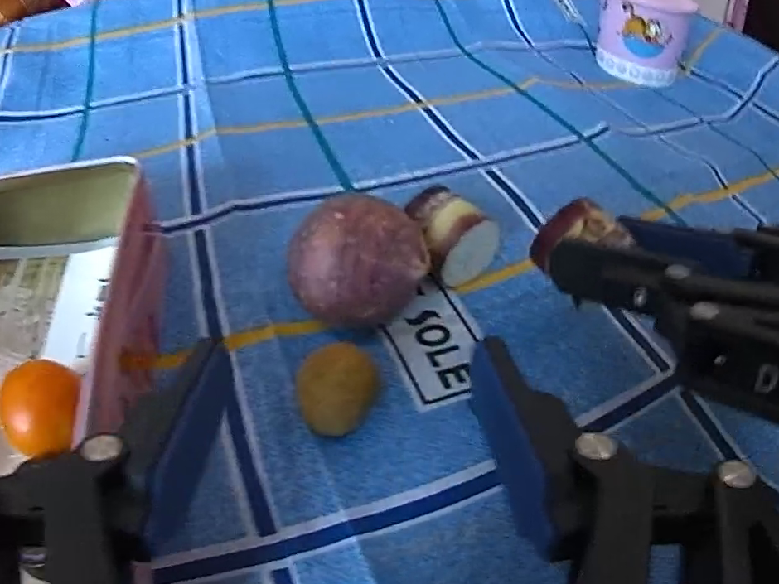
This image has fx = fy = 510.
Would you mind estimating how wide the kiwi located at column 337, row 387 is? Approximately 2.5 cm
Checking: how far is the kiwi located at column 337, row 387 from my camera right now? Approximately 14.6 cm
